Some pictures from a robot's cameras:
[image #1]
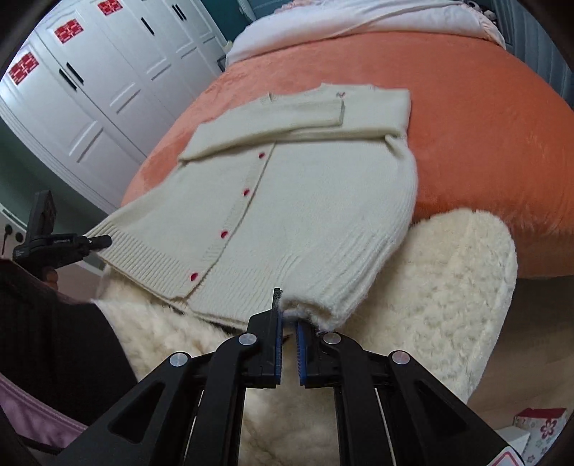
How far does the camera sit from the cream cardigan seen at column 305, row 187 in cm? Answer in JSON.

{"answer_cm": 26.2}

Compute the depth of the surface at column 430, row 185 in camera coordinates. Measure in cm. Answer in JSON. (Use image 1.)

{"answer_cm": 24.5}

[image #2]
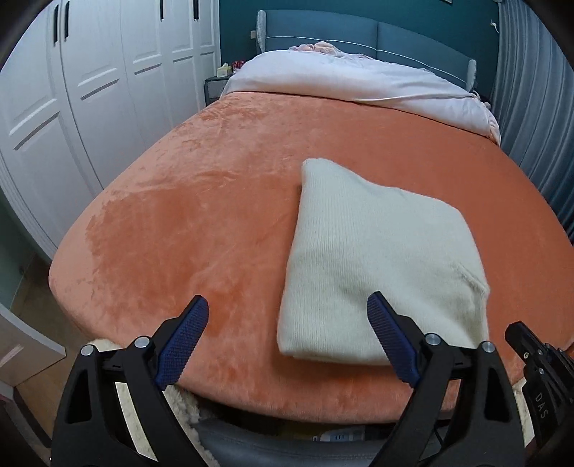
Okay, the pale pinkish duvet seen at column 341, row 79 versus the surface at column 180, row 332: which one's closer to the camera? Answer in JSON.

{"answer": "surface at column 180, row 332"}

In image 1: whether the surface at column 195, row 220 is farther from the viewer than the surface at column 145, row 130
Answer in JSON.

{"answer": false}

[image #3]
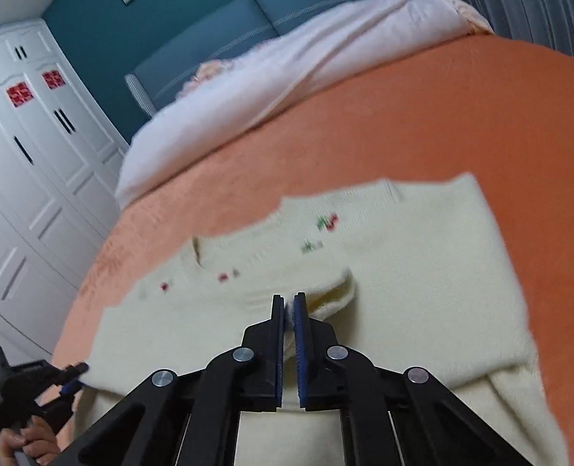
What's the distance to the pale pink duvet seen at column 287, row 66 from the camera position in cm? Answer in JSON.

{"answer_cm": 67.0}

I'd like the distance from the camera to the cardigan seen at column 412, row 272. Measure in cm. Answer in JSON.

{"answer_cm": 16.8}

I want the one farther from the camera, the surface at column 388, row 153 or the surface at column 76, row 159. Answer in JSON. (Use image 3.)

{"answer": "surface at column 76, row 159"}

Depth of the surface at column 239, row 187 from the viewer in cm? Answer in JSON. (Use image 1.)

{"answer_cm": 31.9}

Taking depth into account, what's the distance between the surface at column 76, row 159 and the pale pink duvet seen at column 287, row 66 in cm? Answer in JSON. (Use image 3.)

{"answer_cm": 150.6}

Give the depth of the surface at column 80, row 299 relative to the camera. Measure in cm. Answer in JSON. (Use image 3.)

{"answer_cm": 52.3}

